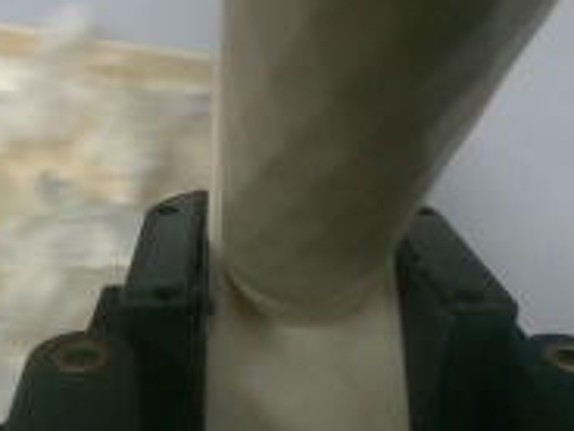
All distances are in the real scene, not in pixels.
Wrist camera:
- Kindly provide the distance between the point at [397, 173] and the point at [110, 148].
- Approximately 14.1 centimeters.
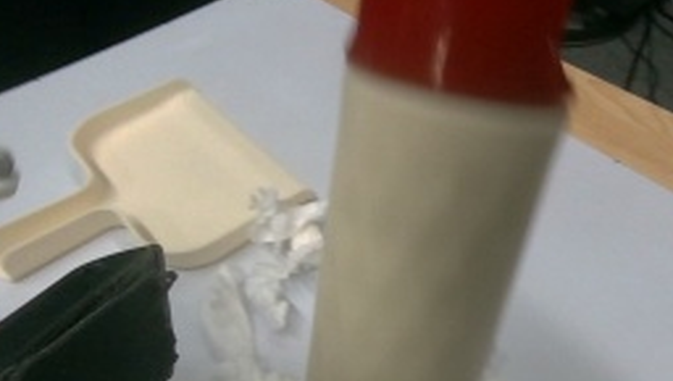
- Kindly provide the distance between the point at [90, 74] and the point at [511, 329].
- Approximately 41.5 centimeters.
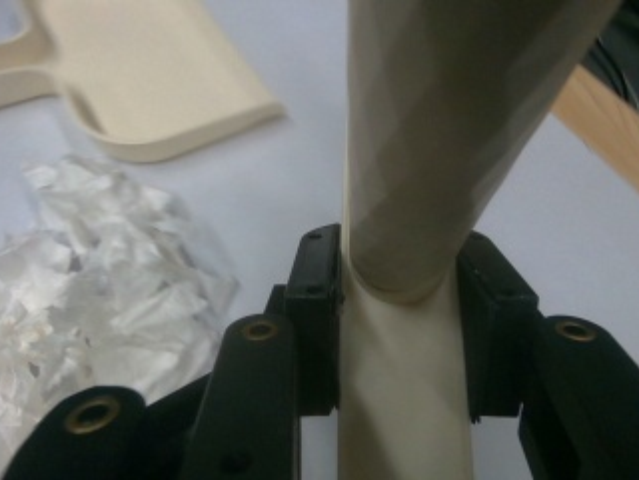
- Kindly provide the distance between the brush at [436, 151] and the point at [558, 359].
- Approximately 3.8 centimeters.
